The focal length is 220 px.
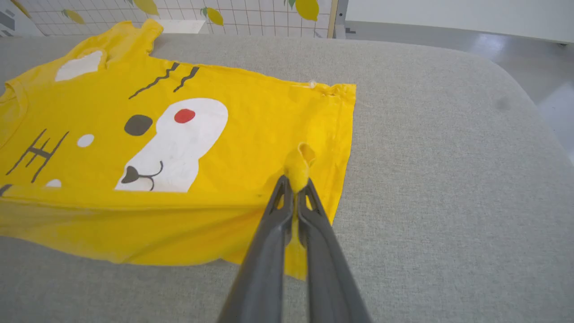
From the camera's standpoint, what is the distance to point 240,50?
0.339 m

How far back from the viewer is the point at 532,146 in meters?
0.258

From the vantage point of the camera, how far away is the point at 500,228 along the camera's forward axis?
20.4 centimetres

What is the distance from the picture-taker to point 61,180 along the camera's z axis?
213 millimetres

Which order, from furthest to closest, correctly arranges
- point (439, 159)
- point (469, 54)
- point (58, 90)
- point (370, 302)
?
point (469, 54) > point (58, 90) > point (439, 159) > point (370, 302)

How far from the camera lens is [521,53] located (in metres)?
0.876

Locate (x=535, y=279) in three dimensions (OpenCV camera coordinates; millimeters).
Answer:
(213, 103, 181)

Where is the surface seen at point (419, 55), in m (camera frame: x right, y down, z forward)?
(0.203, -0.164, 0.343)

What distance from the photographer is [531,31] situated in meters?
0.864

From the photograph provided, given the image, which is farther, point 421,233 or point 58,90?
point 58,90

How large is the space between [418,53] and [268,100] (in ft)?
0.847

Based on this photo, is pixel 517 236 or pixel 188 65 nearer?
pixel 517 236

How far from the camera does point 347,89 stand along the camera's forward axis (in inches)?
10.51

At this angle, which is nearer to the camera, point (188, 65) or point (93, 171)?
point (93, 171)

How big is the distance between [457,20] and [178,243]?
1.228m

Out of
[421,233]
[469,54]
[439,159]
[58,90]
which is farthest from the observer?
[469,54]

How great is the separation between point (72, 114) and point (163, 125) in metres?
0.123

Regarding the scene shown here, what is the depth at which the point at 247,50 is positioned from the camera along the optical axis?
1.112 feet

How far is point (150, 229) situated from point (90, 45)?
350 mm

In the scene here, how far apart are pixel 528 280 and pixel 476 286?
0.166 ft

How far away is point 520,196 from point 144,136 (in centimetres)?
40.3

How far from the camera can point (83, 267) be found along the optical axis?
7.19 inches

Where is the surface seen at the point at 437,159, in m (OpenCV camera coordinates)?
(0.160, -0.001, 0.237)
